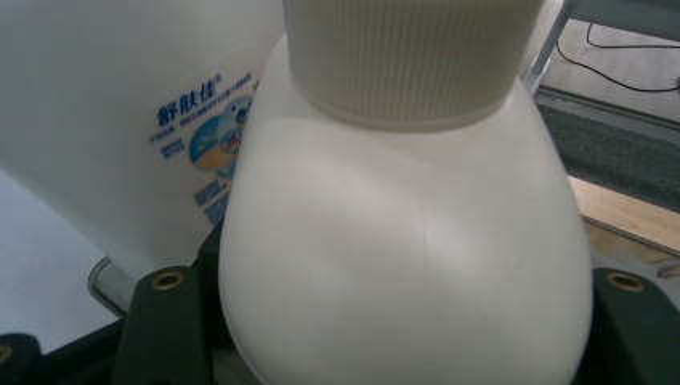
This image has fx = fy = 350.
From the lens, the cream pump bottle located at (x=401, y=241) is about 6.0 centimetres away.
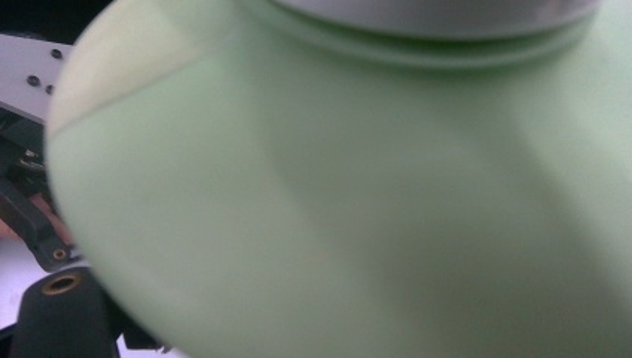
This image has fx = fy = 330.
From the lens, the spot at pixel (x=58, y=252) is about 17.6 centimetres away.
